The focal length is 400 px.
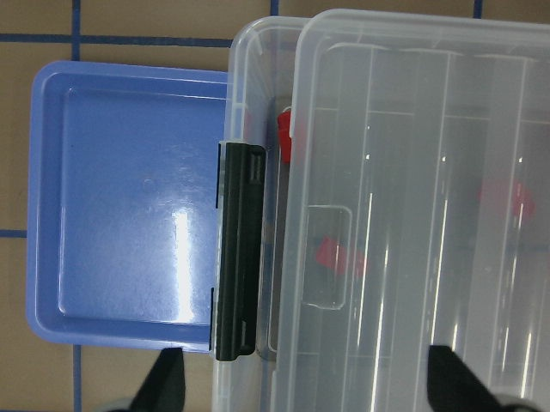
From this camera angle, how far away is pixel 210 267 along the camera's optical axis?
498mm

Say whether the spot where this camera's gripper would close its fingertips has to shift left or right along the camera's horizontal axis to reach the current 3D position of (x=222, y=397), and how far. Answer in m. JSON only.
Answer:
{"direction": "left", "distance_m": 0.059}

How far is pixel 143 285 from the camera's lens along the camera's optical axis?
0.50m

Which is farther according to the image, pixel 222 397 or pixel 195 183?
pixel 195 183

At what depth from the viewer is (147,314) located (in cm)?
50.1

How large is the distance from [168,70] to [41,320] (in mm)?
335

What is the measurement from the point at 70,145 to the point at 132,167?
81mm

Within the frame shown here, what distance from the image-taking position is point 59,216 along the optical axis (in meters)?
0.49

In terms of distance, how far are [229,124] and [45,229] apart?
0.30m

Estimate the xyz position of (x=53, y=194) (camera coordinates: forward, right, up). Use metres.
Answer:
(0.482, -0.273, 0.014)

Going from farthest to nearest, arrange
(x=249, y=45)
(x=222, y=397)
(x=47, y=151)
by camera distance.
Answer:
(x=47, y=151), (x=222, y=397), (x=249, y=45)

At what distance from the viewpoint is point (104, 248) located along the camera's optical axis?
1.624 ft

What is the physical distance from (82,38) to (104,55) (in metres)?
0.03

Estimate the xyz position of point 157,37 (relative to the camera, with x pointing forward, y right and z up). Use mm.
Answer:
(483, -147, 205)

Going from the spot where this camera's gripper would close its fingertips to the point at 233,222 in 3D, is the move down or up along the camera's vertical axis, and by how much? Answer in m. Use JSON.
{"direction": "up", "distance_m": 0.045}

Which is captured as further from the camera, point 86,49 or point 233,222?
point 86,49

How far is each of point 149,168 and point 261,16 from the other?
23.0cm

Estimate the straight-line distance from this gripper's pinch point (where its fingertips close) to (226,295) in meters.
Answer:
0.17

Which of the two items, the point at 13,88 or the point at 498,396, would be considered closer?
the point at 498,396

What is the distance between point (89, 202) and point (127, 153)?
77 millimetres

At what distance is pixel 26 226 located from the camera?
0.50m

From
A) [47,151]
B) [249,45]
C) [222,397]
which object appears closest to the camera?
[249,45]

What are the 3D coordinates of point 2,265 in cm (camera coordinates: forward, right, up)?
(49.9, -34.8, -7.6)

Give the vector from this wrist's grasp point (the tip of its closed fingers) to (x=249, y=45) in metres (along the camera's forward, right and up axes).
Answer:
(0.152, -0.035, 0.184)

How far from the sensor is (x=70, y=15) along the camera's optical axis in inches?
18.92

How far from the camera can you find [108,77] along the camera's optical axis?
463 mm

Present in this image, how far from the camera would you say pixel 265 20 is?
0.31m
